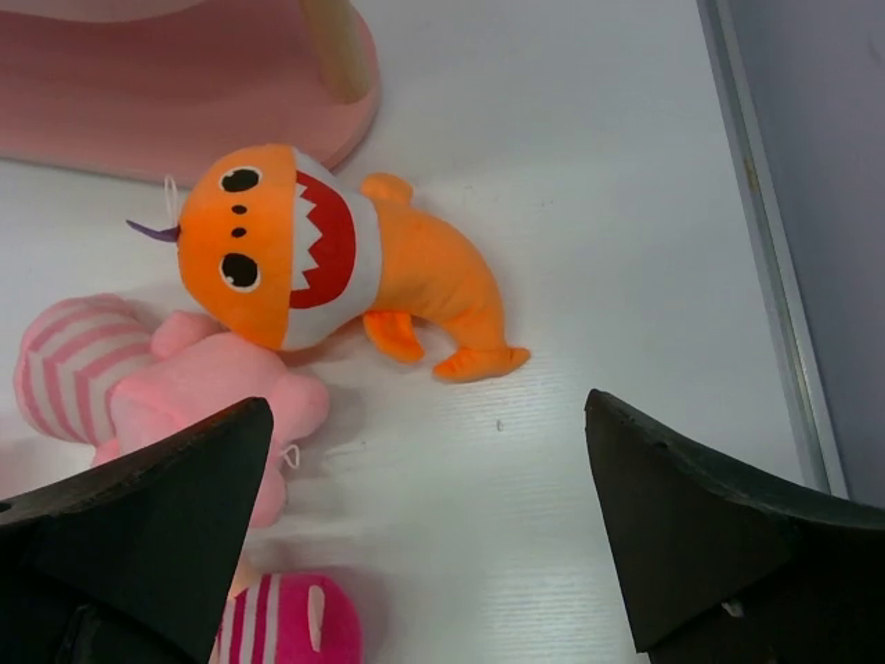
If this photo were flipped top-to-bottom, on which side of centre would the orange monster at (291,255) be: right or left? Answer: left
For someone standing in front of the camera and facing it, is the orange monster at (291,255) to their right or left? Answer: right
